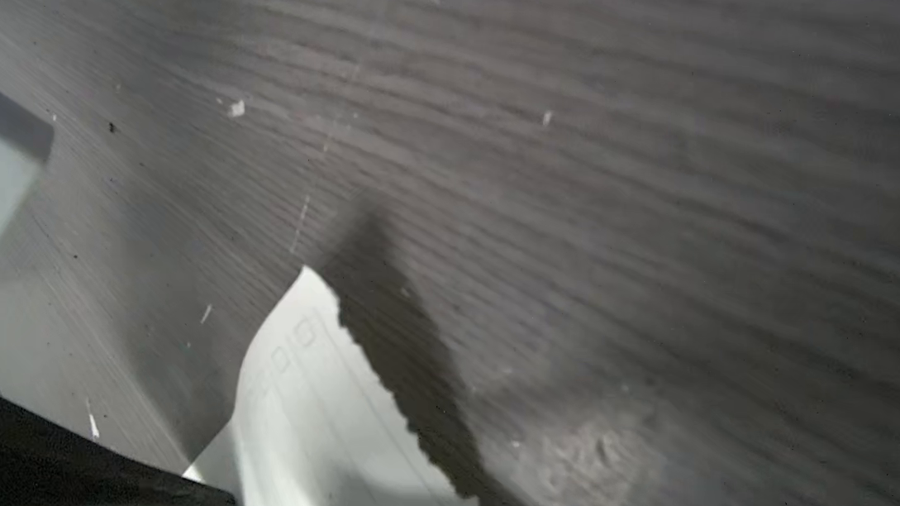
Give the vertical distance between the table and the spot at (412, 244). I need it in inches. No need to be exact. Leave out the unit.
0

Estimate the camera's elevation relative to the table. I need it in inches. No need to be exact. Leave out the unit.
3

